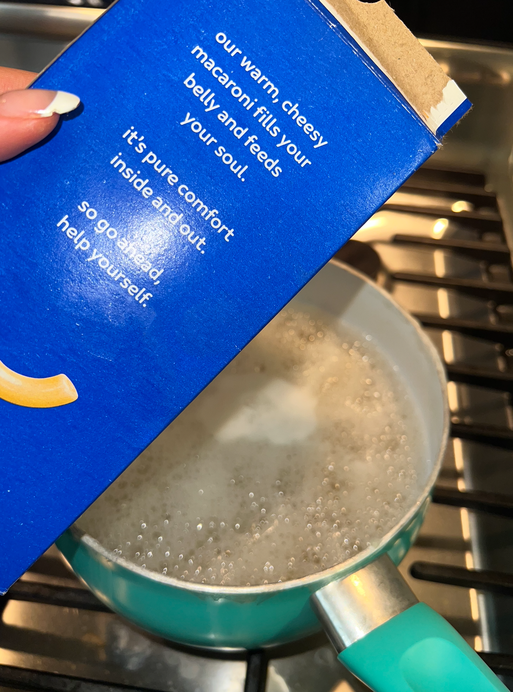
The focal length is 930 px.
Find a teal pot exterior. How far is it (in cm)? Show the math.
Pixel: (286, 596)
Edge pixels: (168, 638), (425, 336)
Apparent span = sqrt((425 - 168)**2 + (638 - 336)**2) = 397 px
Physical span ~ 16.5 cm
Distance from the camera = focal length * physical span / apparent span = 930 * 16.5 / 397 = 38.7 cm
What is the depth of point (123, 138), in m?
0.341
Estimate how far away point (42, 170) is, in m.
0.344
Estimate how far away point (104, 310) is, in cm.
34.1
